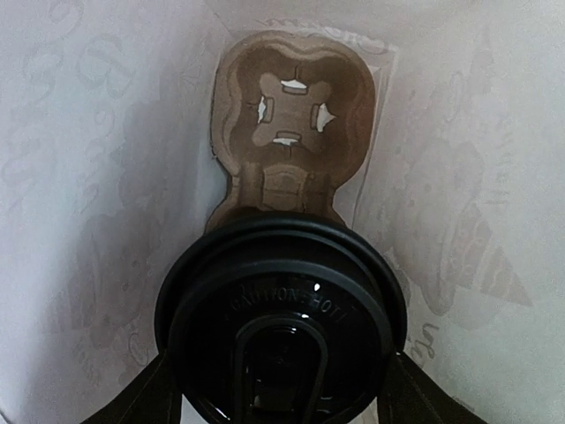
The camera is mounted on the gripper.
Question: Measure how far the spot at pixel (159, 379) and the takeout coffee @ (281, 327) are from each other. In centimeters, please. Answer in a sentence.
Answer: The direct distance between the spot at pixel (159, 379) and the takeout coffee @ (281, 327) works out to 3.9 centimeters.

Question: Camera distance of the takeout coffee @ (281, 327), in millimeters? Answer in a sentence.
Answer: The camera sees the takeout coffee @ (281, 327) at a depth of 81 millimeters.

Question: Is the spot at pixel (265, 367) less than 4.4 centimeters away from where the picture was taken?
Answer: Nope

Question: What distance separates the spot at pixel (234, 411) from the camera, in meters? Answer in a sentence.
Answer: The camera is separated from the spot at pixel (234, 411) by 0.077 meters.

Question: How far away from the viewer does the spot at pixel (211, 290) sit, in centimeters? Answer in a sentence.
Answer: The distance from the camera to the spot at pixel (211, 290) is 8.0 centimeters.

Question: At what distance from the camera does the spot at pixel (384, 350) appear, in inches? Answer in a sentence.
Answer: The range from the camera to the spot at pixel (384, 350) is 3.2 inches.

